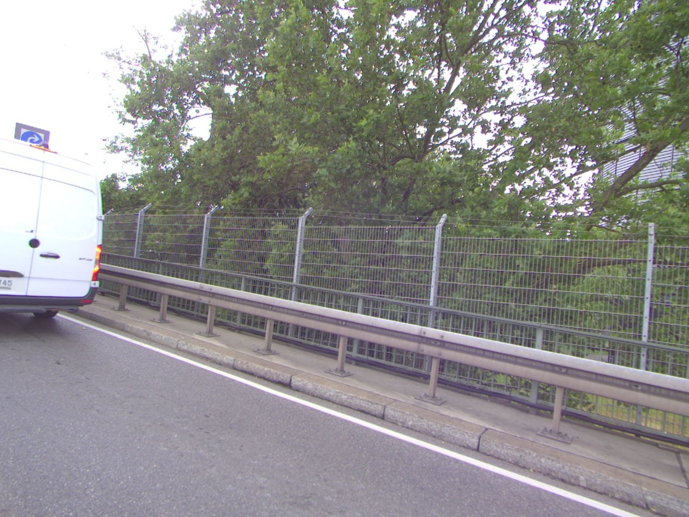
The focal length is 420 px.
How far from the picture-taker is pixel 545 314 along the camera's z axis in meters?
5.82

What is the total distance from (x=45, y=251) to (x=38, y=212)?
0.51 metres

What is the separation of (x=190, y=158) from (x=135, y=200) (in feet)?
15.4

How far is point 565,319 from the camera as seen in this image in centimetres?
593

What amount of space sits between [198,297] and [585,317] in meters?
5.91

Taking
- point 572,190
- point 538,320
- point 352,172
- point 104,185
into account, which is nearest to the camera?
point 538,320

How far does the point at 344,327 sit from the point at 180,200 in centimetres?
1020

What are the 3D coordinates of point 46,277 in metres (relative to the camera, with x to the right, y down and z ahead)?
(-4.07, 0.26, 6.05)

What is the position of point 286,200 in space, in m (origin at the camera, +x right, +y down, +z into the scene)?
(-2.51, -2.48, 18.97)

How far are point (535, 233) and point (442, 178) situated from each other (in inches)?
69.4

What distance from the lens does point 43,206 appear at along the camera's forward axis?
5.99 meters

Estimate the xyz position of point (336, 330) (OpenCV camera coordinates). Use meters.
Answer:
(-0.10, 0.90, 5.53)

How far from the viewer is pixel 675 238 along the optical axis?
5.64 meters

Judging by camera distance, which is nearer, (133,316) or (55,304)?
(55,304)

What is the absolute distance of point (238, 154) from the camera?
42.0ft

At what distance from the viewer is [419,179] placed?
7.69 meters

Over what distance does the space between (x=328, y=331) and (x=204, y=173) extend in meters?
9.80

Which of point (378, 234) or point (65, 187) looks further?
point (378, 234)

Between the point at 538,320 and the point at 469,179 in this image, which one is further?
the point at 469,179

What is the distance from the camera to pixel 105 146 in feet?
68.5

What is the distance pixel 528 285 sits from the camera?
6.16 metres

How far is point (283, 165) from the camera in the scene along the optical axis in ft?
30.0

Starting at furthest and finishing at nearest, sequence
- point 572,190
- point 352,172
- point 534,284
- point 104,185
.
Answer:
point 572,190, point 352,172, point 104,185, point 534,284
